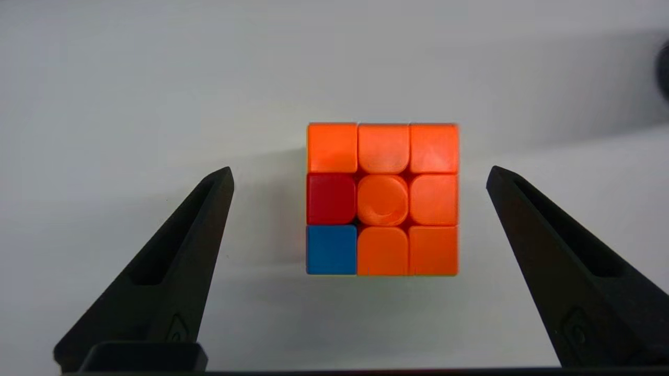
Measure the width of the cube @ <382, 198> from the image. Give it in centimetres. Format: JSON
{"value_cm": 4.8}
